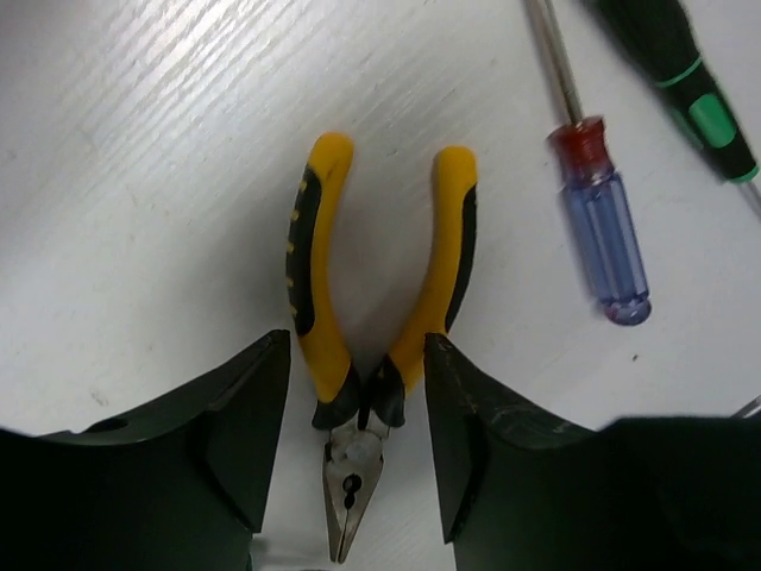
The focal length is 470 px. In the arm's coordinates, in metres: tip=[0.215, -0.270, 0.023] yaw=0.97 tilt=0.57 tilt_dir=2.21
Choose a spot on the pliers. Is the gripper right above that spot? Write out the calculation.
Pliers: at (360, 411)
Where the gripper would land: (349, 327)
Offset right in the picture ≈ 0.002 m
Offset up in the picture ≈ -0.029 m
Picture right, in the arm's axes = (cos(yaw), sin(yaw)) = (cos(0.97), sin(0.97)) = (0.565, 0.825)
Picture up, in the arm's axes = (-sin(yaw), cos(yaw)) = (-0.825, 0.565)
Move = offset right × picture right + offset up × picture up = 0.002 × (0.565, 0.825) + (-0.029) × (-0.825, 0.565) = (0.025, -0.015) m
Target = tip + move = (0.215, -0.270) + (0.025, -0.015) = (0.240, -0.285) m
Length of the move = √(0.025² + (-0.015)²) = 0.029 m
Lined up (within 0.02 m)? 0.029 ≥ 0.02, so no
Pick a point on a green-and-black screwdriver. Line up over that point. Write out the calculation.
Green-and-black screwdriver: at (654, 30)
Where the gripper would land: (349, 327)
Offset right in the picture ≈ 0.085 m
Offset up in the picture ≈ 0.091 m
Picture right, in the arm's axes = (cos(yaw), sin(yaw)) = (cos(0.97), sin(0.97)) = (0.565, 0.825)
Picture up, in the arm's axes = (-sin(yaw), cos(yaw)) = (-0.825, 0.565)
Move = offset right × picture right + offset up × picture up = 0.085 × (0.565, 0.825) + 0.091 × (-0.825, 0.565) = (-0.027, 0.122) m
Target = tip + move = (0.215, -0.270) + (-0.027, 0.122) = (0.188, -0.148) m
Length of the move = √((-0.027)² + 0.122²) = 0.125 m
Lined up before moving (within 0.02 m)? 0.125 ≥ 0.02, so no
